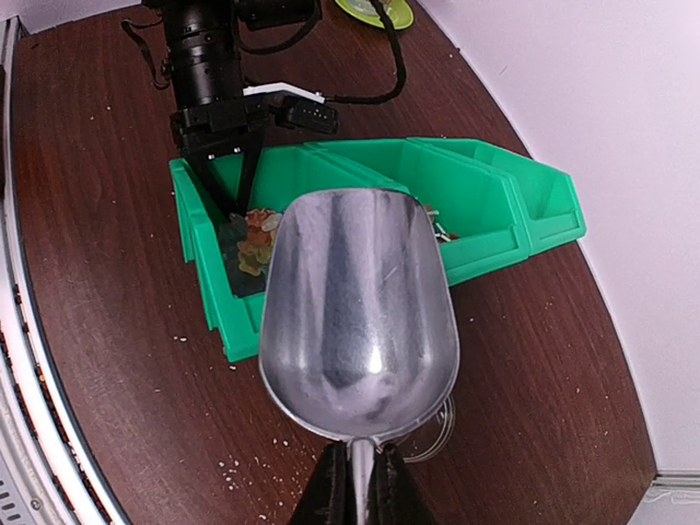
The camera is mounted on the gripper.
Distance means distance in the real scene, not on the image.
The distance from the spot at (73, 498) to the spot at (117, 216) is 10.6 inches.
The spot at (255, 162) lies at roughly 11.3 inches from the camera.
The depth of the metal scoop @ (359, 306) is 4.0 inches.
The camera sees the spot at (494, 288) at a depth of 17.5 inches.
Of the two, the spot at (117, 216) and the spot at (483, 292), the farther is the spot at (483, 292).
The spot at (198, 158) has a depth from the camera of 10.0 inches.
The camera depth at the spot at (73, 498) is 8.3 inches.
